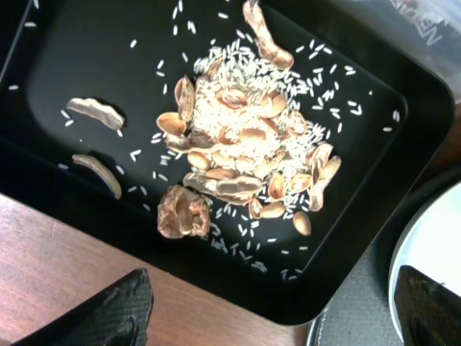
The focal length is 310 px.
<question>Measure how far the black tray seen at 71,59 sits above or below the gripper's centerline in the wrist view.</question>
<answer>Up 5.1cm.</answer>
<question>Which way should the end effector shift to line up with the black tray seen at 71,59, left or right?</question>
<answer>Left.</answer>
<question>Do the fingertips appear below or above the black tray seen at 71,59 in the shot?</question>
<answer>Below.</answer>
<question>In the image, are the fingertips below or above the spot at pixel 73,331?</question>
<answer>Above.</answer>
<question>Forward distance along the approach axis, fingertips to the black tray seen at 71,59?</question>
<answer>Approx. 14.1cm.</answer>
